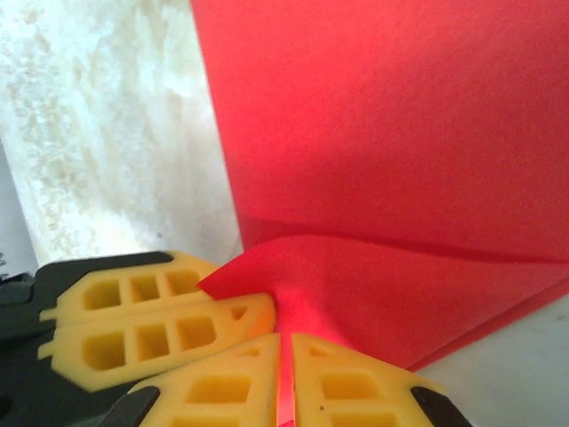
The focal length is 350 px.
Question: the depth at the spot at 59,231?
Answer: Roughly 13.6 inches.

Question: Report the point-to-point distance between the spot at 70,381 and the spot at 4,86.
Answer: Straight line: 15.7 inches.

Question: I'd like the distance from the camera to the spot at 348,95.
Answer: The camera is 3.2 inches from the spot at 348,95.

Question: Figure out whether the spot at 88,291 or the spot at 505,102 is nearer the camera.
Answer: Closer: the spot at 505,102

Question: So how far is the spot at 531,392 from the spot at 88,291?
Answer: Looks like 4.3 inches.

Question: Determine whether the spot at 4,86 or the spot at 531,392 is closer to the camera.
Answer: That's the spot at 531,392.

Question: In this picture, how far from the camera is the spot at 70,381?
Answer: Looks like 3.1 inches.

